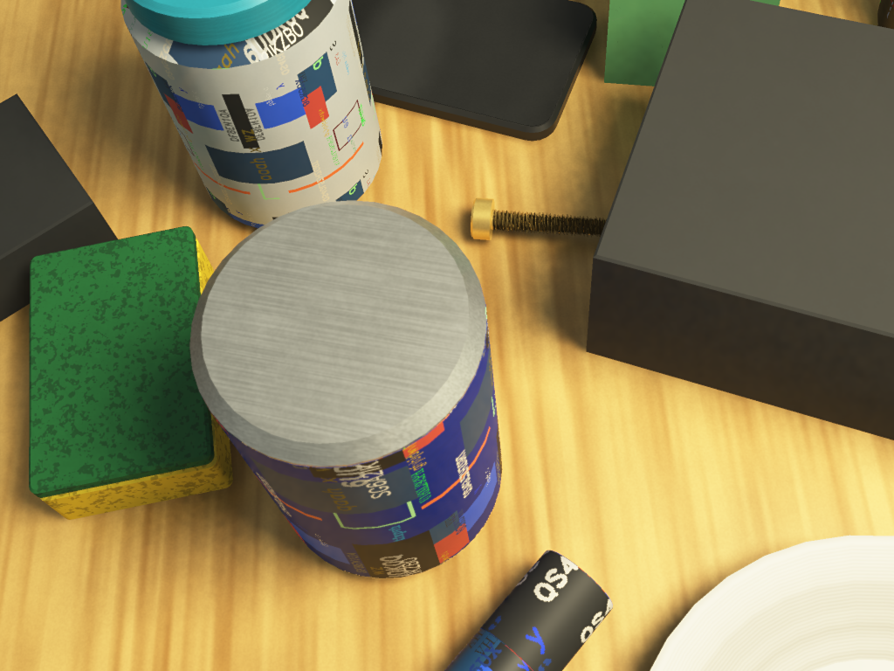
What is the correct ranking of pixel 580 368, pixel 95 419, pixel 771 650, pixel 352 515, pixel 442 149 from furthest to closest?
pixel 442 149 > pixel 580 368 > pixel 95 419 > pixel 771 650 > pixel 352 515

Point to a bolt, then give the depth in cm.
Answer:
(526, 222), 38.6 cm

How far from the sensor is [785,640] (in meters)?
0.31

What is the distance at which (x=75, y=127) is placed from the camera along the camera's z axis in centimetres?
43.7

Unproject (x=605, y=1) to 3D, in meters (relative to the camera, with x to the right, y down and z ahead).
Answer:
(0.066, -0.140, 0.444)

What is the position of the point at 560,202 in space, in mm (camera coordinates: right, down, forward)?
(43, -50, 400)

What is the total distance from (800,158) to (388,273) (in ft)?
0.47

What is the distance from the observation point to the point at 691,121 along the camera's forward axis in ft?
1.09

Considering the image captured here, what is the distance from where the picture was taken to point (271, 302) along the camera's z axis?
262 millimetres

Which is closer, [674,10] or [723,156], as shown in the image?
[723,156]

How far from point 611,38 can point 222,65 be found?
15.7 centimetres

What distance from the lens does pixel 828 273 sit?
0.999 feet

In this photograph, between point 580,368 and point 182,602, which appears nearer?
point 182,602

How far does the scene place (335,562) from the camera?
330mm

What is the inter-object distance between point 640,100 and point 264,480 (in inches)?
9.00

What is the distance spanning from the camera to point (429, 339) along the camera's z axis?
0.833 feet

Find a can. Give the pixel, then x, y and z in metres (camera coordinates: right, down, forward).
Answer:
(356, 383), at (-0.021, 0.011, 0.250)

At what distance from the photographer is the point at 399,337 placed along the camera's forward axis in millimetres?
255

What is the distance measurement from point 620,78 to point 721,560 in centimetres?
19.4
